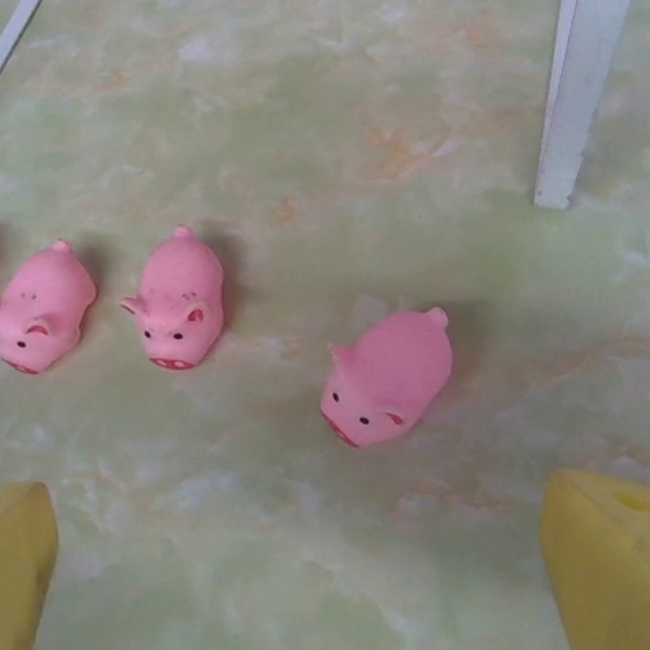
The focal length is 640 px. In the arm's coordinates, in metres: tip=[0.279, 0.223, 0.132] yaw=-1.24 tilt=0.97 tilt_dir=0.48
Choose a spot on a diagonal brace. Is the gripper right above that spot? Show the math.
Diagonal brace: pixel (12, 37)
Spot straight below the gripper: (385, 565)
Gap right in the image ≈ -0.176 m
Gap up in the image ≈ 0.262 m
Image right, in the arm's axes = (cos(yaw), sin(yaw)) = (cos(-1.24), sin(-1.24)) = (0.325, -0.946)
Image up, in the arm's axes = (-sin(yaw), cos(yaw)) = (0.946, 0.325)
Move = gap right × image right + gap up × image up = -0.176 × (0.325, -0.946) + 0.262 × (0.946, 0.325) = (0.191, 0.252) m
Goal = tip + move = (0.279, 0.223) + (0.191, 0.252) = (0.470, 0.475) m
Distance to move = √(0.191² + 0.252²) = 0.316 m
Lined up (within 0.02 m)? 0.316 ≥ 0.02, so no
